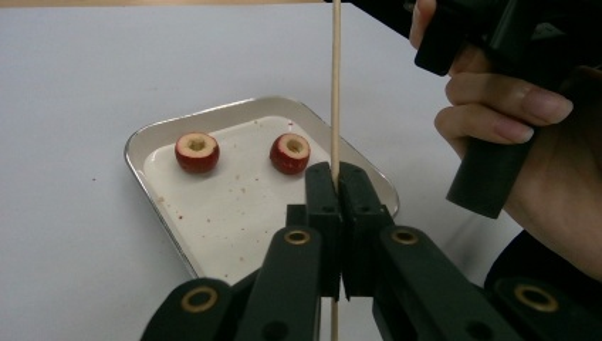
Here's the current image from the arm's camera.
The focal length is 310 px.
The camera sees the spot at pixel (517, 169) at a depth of 5.4 in.
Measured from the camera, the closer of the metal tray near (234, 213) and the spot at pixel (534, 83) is the spot at pixel (534, 83).
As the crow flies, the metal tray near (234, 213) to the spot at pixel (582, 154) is 7.3 in.
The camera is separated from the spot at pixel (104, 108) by 9.5 in.
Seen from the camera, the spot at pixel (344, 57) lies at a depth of 16.2 in.
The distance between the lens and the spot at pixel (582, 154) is 5.4 in.
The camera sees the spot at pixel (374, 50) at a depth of 17.9 in.
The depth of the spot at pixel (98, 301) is 5.9 in.
